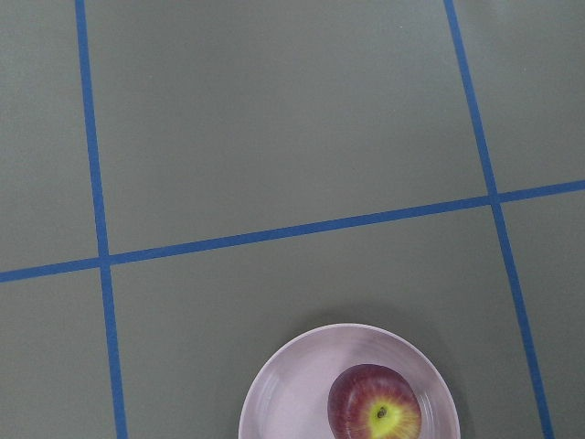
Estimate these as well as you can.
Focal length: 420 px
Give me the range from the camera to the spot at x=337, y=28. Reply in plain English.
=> The range from the camera to the spot at x=337, y=28 is 46.5 cm.
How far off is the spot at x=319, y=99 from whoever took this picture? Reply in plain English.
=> The distance between the lens and the spot at x=319, y=99 is 45.2 cm.
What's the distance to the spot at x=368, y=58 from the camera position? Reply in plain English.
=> Measured from the camera, the spot at x=368, y=58 is 46.1 cm away.
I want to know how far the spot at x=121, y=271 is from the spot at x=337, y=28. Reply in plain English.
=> A straight line from the spot at x=121, y=271 to the spot at x=337, y=28 would be 34.3 cm long.
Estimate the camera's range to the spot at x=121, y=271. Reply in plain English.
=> Measured from the camera, the spot at x=121, y=271 is 42.2 cm away.
